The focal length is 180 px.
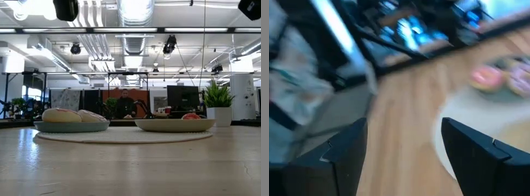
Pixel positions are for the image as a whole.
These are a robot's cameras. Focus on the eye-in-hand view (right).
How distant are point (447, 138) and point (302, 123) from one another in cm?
297.3

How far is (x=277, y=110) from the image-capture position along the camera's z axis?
2392 mm

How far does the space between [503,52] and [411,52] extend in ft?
1.15

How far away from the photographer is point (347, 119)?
0.69m

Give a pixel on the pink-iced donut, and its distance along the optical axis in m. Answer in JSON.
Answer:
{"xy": [485, 77], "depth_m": 0.481}

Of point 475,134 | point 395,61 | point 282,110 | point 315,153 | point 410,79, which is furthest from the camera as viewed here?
point 282,110

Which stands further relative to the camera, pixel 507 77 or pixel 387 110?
pixel 387 110

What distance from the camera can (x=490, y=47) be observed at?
64.5 centimetres

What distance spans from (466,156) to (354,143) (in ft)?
0.17

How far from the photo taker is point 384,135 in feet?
1.78

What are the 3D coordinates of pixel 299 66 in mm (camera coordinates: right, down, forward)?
(-1465, -467, 2521)

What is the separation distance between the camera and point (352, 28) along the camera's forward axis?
0.72m

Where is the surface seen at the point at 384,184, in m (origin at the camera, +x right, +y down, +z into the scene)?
(-0.035, 0.206, 0.421)

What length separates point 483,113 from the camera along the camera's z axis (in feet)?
1.49

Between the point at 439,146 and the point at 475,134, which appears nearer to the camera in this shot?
the point at 475,134

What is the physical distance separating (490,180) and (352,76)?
886 mm

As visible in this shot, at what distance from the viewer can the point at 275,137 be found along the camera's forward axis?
2264 mm

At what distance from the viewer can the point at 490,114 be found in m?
0.44
